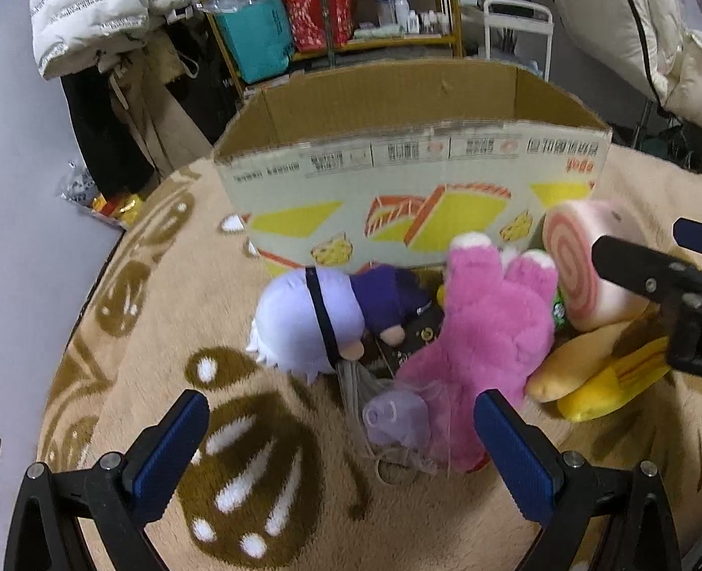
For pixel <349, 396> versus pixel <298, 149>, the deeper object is pixel <349, 396>.
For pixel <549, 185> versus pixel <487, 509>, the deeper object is pixel <549, 185>.
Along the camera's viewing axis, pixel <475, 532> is 5 in out.
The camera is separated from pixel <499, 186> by 6 in.
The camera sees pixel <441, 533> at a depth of 5 in.
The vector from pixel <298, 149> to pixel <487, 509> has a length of 9 in.
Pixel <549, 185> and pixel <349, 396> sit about 7 in from each other.
